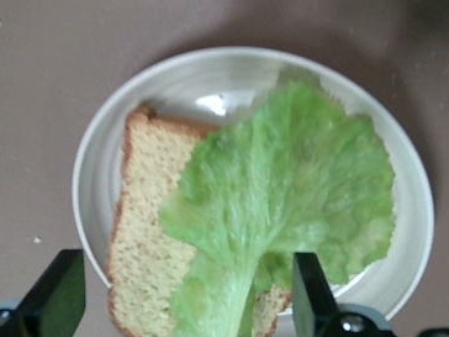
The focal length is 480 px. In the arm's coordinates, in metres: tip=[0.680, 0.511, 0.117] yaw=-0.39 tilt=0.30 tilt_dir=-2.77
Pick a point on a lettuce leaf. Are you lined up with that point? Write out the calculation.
Lettuce leaf: pixel (296, 177)
Going straight down, the gripper lands at: (236, 164)
Offset right in the picture ≈ 0.030 m
Offset up in the picture ≈ -0.005 m
Picture right, in the arm's axes = (cos(yaw), sin(yaw)) = (cos(-0.39), sin(-0.39)) = (0.925, -0.380)
Picture up, in the arm's axes = (-sin(yaw), cos(yaw)) = (0.380, 0.925)
Move = offset right · picture right + offset up · picture up = 0.030 · (0.925, -0.380) + (-0.005) · (0.380, 0.925) = (0.026, -0.016) m
Goal = tip + move = (0.680, 0.511) + (0.026, -0.016) = (0.706, 0.495) m
Distance to move = √(0.026² + (-0.016)²) = 0.031 m
Lined up (within 0.02 m)? 0.031 ≥ 0.02, so no
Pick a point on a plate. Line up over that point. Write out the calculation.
Plate: pixel (209, 84)
Going straight down, the gripper lands at: (236, 164)
Offset right in the picture ≈ -0.019 m
Offset up in the picture ≈ 0.034 m
Picture right, in the arm's axes = (cos(yaw), sin(yaw)) = (cos(-0.39), sin(-0.39)) = (0.925, -0.380)
Picture up, in the arm's axes = (-sin(yaw), cos(yaw)) = (0.380, 0.925)
Move = offset right · picture right + offset up · picture up = -0.019 · (0.925, -0.380) + 0.034 · (0.380, 0.925) = (-0.005, 0.039) m
Goal = tip + move = (0.680, 0.511) + (-0.005, 0.039) = (0.675, 0.550) m
Distance to move = √((-0.005)² + 0.039²) = 0.039 m
Lined up to begin with (within 0.02 m)? 0.039 ≥ 0.02, so no
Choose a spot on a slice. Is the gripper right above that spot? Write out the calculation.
Slice: pixel (148, 263)
Going straight down, the gripper lands at: (236, 164)
Offset right in the picture ≈ -0.052 m
Offset up in the picture ≈ -0.068 m
Picture right, in the arm's axes = (cos(yaw), sin(yaw)) = (cos(-0.39), sin(-0.39)) = (0.925, -0.380)
Picture up, in the arm's axes = (-sin(yaw), cos(yaw)) = (0.380, 0.925)
Move = offset right · picture right + offset up · picture up = -0.052 · (0.925, -0.380) + (-0.068) · (0.380, 0.925) = (-0.074, -0.043) m
Goal = tip + move = (0.680, 0.511) + (-0.074, -0.043) = (0.606, 0.468) m
Distance to move = √((-0.074)² + (-0.043)²) = 0.086 m
Lined up (within 0.02 m)? 0.086 ≥ 0.02, so no
